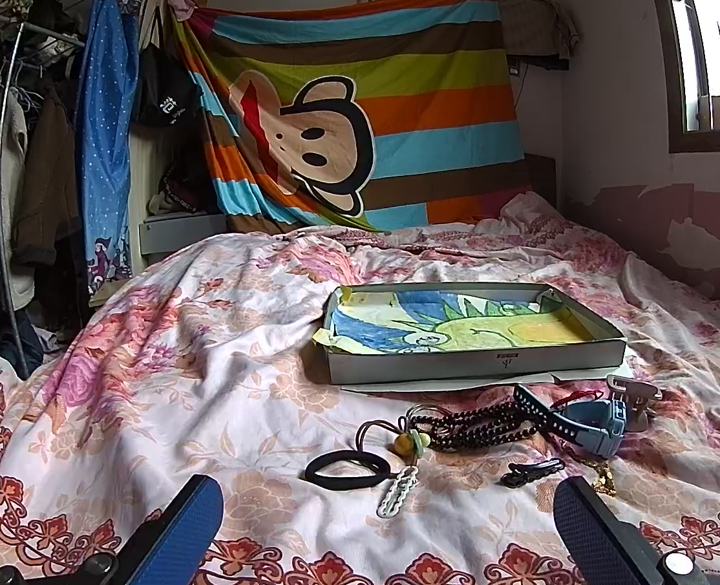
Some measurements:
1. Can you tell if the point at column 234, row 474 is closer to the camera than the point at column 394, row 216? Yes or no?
Yes.
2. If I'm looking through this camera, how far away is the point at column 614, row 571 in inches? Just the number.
2.2
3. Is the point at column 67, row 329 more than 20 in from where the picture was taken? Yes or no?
Yes.
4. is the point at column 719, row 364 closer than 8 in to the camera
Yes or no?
No.
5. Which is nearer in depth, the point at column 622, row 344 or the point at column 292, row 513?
point at column 292, row 513
